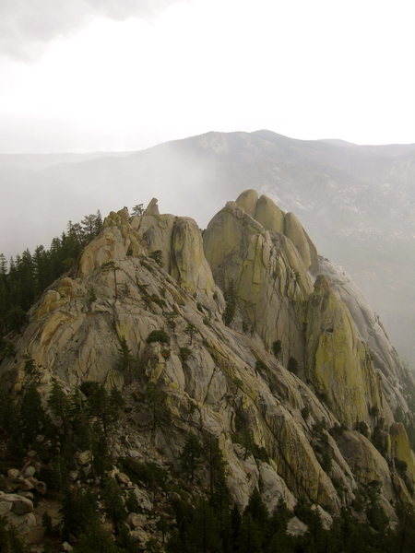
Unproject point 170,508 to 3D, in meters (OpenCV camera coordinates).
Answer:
(-3.43, 21.30, 37.00)

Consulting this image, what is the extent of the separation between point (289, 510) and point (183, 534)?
2087cm

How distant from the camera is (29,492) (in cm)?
3147

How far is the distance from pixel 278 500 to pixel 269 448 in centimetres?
1085

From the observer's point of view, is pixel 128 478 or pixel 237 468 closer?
pixel 128 478

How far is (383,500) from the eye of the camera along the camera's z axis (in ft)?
227

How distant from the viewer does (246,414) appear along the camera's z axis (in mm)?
57750

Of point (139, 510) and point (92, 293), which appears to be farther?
point (92, 293)

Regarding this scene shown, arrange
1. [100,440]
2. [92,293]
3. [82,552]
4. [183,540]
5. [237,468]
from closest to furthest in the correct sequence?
[82,552] < [183,540] < [100,440] < [237,468] < [92,293]

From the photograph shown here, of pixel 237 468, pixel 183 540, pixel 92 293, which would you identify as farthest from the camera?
pixel 92 293

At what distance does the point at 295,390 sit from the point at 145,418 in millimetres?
36072

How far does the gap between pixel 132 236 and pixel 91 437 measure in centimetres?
4707

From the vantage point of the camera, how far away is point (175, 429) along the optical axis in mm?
47094

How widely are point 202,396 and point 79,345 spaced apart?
58.3 feet

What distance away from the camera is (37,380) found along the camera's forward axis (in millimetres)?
44062

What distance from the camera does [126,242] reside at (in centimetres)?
7406

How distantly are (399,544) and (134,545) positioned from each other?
104 ft

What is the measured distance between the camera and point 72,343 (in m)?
51.8

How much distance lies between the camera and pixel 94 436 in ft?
124

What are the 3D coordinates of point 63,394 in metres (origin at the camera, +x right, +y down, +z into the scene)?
(-14.17, 11.64, 39.56)

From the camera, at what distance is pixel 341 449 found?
7494cm

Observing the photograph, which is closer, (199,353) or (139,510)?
(139,510)

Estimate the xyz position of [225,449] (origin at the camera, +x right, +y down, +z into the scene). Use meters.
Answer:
(2.13, 20.52, 47.81)
